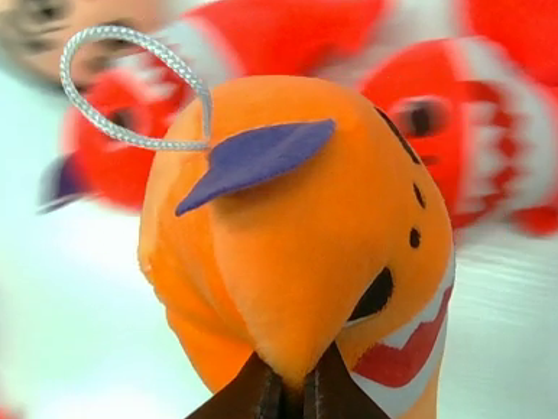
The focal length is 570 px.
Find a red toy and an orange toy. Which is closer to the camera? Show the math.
Red toy: at (284, 31), depth ≈ 34.6 cm
Orange toy: at (297, 237), depth ≈ 11.8 cm
Depths: 11.8 < 34.6
Closer to the camera: orange toy
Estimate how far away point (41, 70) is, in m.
0.369
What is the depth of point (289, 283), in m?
0.117
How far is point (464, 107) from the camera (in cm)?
28.7
